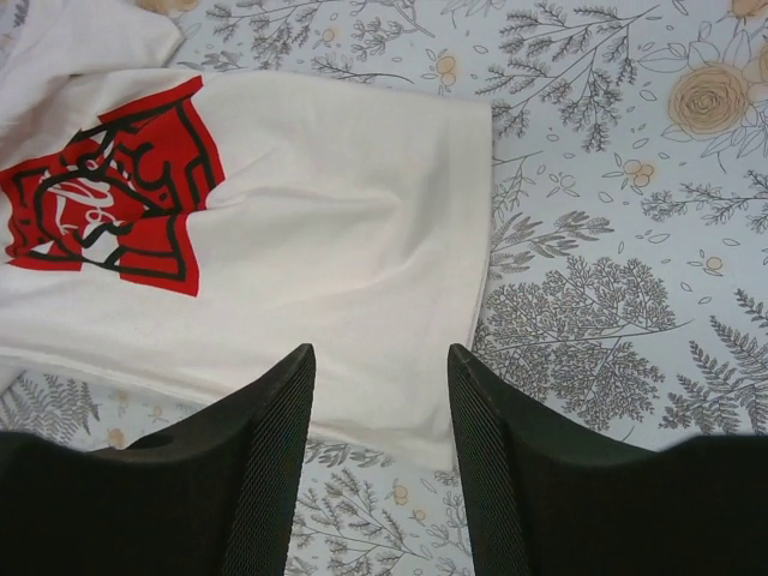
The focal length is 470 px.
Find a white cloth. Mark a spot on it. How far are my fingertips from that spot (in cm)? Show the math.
Where the fingertips would meet: pixel (380, 354), depth ≈ 14.9 cm
White cloth: pixel (334, 198), depth ≈ 34.5 cm
Forward = object depth - fingertip depth = 34.5 - 14.9 = 19.6 cm
Right of the fingertips ≈ -3.5 cm
Down from the fingertips ≈ -8.8 cm
Total distance = √(forward² + right² + down²) = √(19.6² + (-3.5)² + (-8.8)²) = 21.8 cm
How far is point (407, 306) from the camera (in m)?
0.33
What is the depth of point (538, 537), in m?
0.06
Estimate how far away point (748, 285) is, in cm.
26.0
